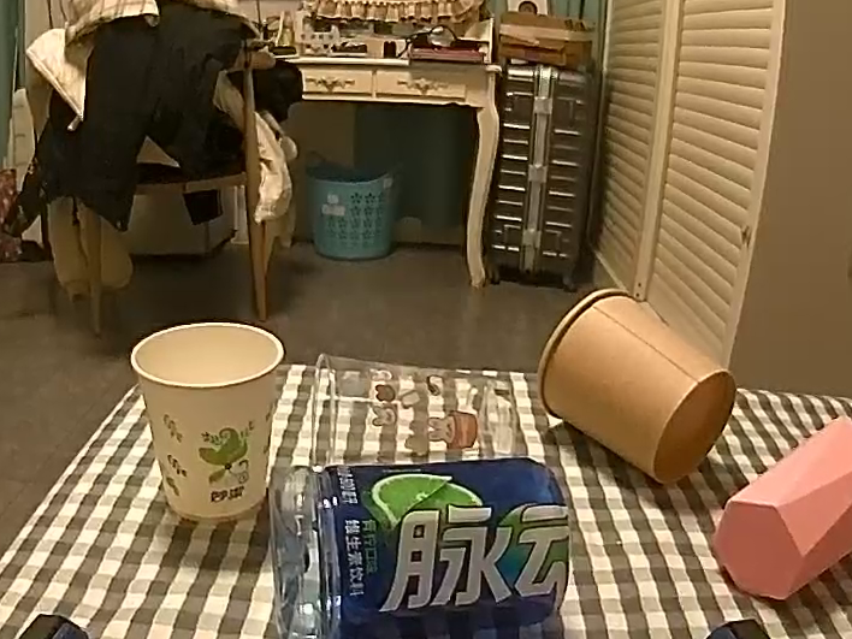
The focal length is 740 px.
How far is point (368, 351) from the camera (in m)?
1.844
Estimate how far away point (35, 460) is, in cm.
132.2
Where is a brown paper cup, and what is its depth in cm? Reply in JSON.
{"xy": [640, 400], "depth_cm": 37.4}
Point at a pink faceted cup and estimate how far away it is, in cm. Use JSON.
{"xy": [809, 524], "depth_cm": 28.7}
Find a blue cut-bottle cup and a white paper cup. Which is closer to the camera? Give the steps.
Blue cut-bottle cup: at (424, 554), depth ≈ 25.8 cm
White paper cup: at (209, 421), depth ≈ 32.0 cm
Comparison: 25.8 < 32.0
Closer: blue cut-bottle cup
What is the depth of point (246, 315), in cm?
201.5
